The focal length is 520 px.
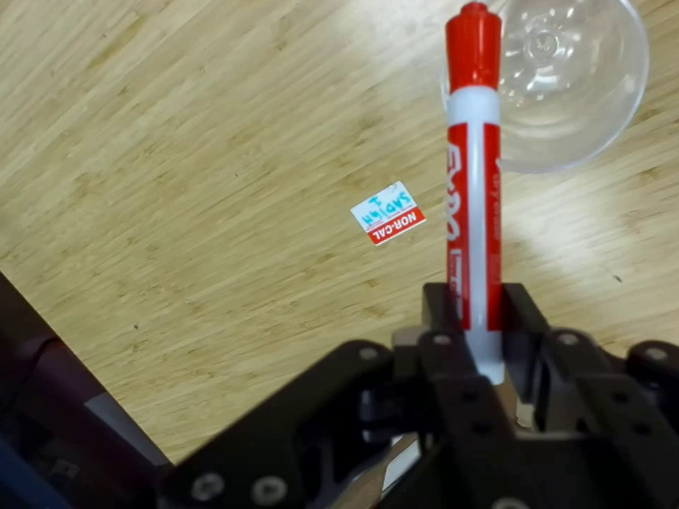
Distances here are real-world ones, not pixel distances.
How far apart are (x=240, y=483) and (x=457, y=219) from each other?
4.03 inches

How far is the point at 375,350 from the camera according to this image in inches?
4.75

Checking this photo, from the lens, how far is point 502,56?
0.32 metres

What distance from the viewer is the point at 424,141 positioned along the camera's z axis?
370 mm

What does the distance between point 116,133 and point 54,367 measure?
27.86 inches

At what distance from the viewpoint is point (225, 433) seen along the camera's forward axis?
9.6 cm

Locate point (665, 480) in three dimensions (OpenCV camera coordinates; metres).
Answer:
(0.047, 0.033, 0.071)

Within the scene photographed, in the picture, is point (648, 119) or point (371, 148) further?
point (371, 148)

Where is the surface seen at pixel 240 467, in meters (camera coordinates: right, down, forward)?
(-0.016, 0.035, 0.088)

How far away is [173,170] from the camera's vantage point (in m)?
0.46

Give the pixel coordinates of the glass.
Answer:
(578, 92)

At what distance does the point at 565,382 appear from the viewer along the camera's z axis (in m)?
0.11

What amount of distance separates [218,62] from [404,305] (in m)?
0.24

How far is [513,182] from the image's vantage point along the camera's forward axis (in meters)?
0.36

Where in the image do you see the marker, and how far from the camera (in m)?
[474,162], 0.156 m

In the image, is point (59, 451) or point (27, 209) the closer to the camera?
point (27, 209)

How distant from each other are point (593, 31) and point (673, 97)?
0.07 m

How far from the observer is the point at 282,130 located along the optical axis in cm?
40.6

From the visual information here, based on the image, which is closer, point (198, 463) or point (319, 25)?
point (198, 463)
